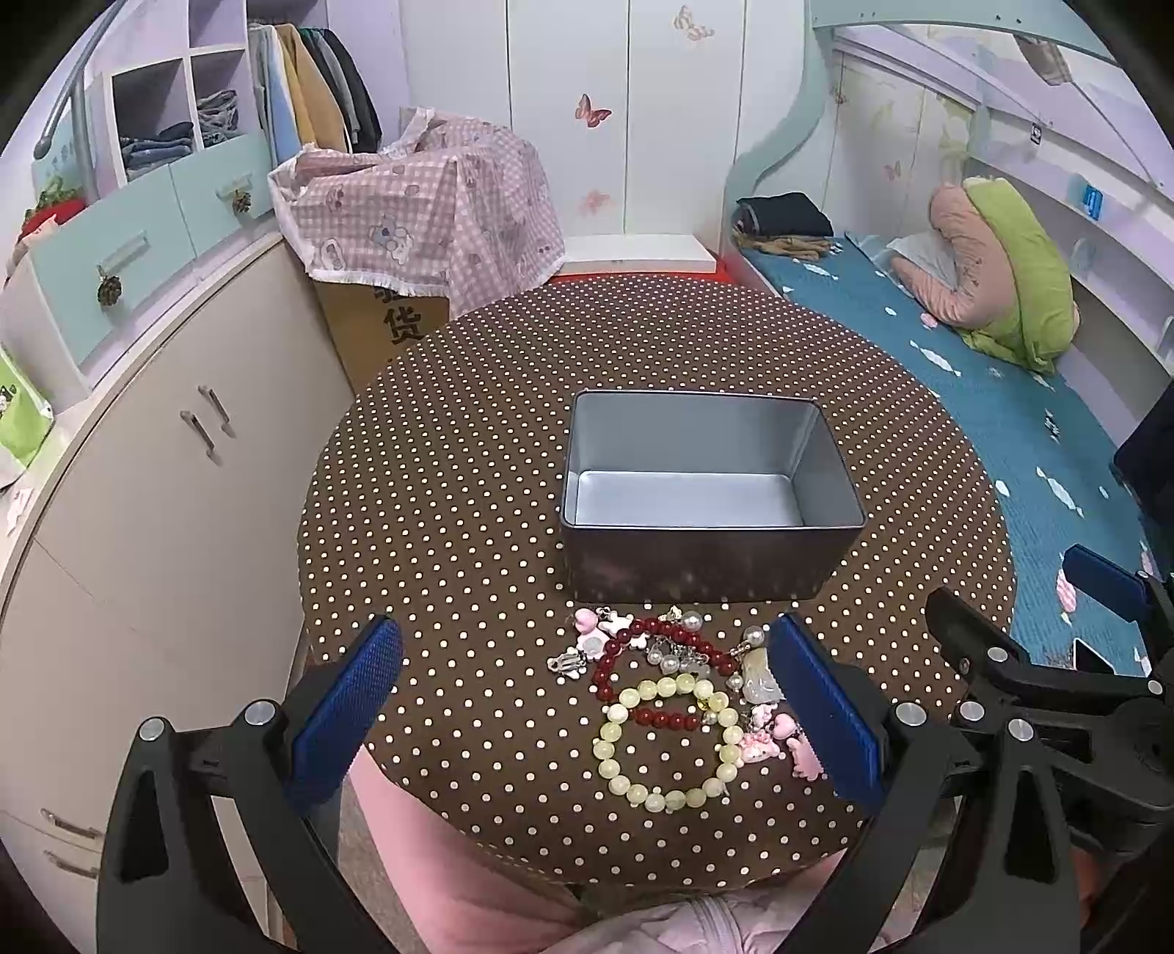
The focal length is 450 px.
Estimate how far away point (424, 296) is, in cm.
88.0
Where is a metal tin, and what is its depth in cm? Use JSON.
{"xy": [690, 498], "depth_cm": 28.1}
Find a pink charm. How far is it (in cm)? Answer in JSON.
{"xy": [756, 746], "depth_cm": 18.0}
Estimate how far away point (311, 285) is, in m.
0.895
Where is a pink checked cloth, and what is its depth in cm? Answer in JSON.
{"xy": [450, 213], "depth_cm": 77.7}
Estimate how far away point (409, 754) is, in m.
0.185
